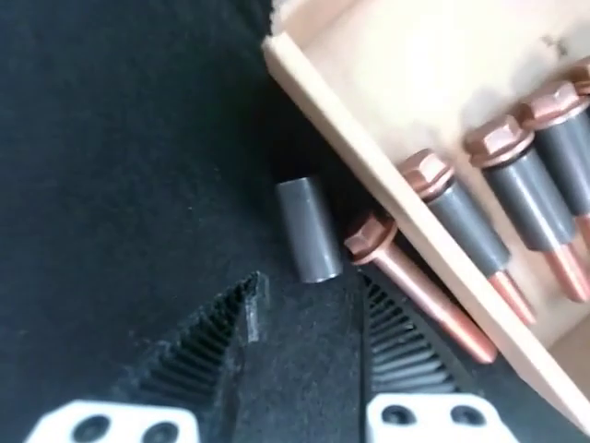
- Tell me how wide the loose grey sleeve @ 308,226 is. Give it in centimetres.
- 1.5 cm
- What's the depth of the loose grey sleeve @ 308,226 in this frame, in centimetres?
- 13.8 cm
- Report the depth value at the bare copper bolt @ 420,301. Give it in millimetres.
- 153 mm
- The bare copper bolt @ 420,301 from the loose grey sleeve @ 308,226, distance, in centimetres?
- 5.2 cm
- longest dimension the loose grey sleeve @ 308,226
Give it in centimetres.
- 3.5 cm
